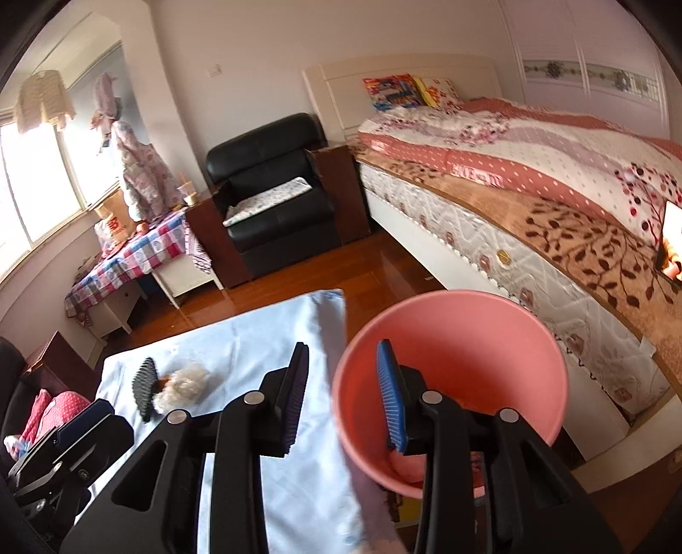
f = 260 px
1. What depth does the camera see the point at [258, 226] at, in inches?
50 inches.
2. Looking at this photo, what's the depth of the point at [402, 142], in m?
0.90 meters.
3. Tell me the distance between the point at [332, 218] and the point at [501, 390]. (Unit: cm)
122 centimeters.
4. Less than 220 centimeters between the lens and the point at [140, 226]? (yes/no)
Yes.
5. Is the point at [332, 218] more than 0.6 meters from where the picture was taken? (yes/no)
Yes.
